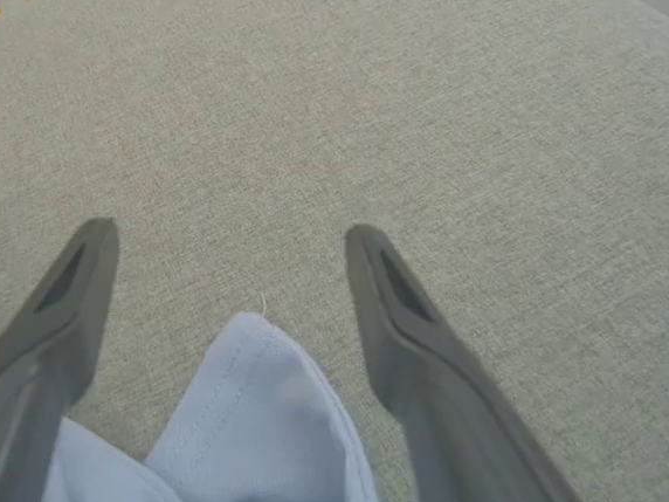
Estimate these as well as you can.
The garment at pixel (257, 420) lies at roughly 7.2 inches from the camera.
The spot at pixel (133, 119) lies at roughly 10.5 inches from the camera.
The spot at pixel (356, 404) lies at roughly 7.5 inches from the camera.
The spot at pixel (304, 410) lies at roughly 7.2 inches from the camera.
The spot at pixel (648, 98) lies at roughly 10.1 inches from the camera.
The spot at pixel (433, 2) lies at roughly 11.8 inches from the camera.
